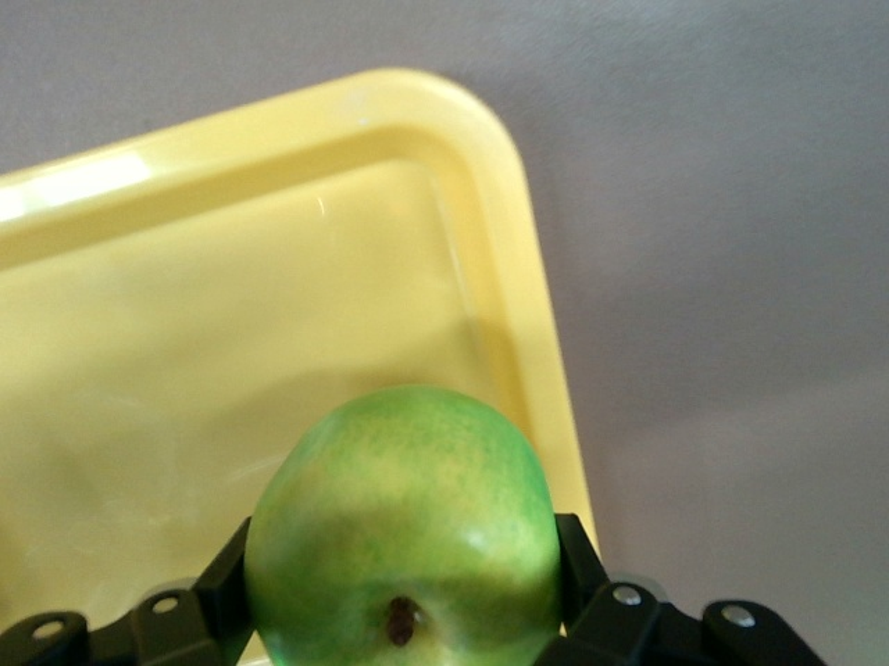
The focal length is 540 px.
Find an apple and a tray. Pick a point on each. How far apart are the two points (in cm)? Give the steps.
Apple: pixel (403, 540), depth: about 10.9 cm
Tray: pixel (227, 274), depth: about 17.9 cm
Gap across the image: about 9.0 cm
Depth gap = 17.9 - 10.9 = 7.0 cm
Distance = sqrt(gap across the image^2 + depth gap^2) = sqrt(9.0^2 + 7.0^2) = 11.4 cm
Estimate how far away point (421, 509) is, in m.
0.110
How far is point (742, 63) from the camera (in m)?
0.173
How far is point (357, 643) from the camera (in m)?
0.114
